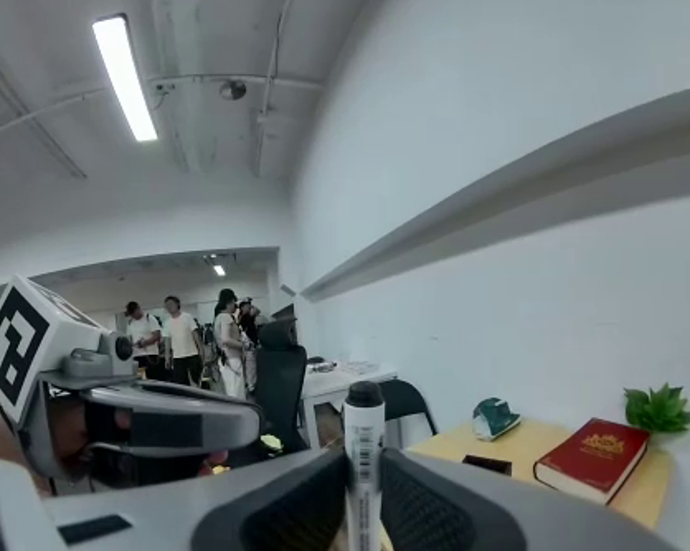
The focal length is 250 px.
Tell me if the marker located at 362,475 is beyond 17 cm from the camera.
No.

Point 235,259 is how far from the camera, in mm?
Approximately 5185 mm.

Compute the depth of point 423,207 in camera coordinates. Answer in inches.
Approximately 36.2 in.

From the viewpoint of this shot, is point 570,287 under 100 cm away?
Yes.

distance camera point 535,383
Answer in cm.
Approximately 61.0 cm.

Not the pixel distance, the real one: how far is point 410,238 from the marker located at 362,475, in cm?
Approximately 123.0 cm.

